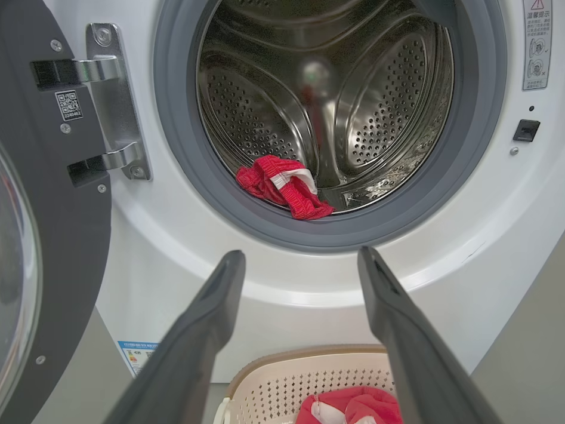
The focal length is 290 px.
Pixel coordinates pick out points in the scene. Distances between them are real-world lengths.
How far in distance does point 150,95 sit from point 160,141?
0.136ft

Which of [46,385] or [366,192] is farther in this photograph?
[366,192]

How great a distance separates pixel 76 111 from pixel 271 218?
0.200 metres

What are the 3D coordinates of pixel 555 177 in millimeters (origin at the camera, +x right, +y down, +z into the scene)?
(277, -35, 264)

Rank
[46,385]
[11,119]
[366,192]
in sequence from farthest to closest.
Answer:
1. [366,192]
2. [46,385]
3. [11,119]

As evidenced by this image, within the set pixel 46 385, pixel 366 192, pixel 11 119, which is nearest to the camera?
pixel 11 119

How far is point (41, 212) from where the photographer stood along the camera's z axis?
0.200 metres

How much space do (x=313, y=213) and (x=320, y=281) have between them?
8.8 centimetres

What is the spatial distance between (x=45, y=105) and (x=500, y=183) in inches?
15.69

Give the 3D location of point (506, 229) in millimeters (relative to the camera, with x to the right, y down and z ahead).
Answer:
(248, 20, 299)

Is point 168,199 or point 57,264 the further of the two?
point 168,199

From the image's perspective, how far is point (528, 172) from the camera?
0.905ft

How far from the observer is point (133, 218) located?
311mm

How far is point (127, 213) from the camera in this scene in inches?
12.09

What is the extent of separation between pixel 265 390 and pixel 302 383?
5.5 centimetres

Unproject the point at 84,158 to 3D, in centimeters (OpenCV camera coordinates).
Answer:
(-15.0, -4.0, 22.8)

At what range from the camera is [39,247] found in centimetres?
20.4

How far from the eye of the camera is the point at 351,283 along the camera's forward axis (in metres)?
0.368

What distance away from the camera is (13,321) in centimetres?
20.2

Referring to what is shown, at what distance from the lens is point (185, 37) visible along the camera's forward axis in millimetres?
233

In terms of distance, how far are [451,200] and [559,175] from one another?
0.106 metres

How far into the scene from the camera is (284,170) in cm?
35.8
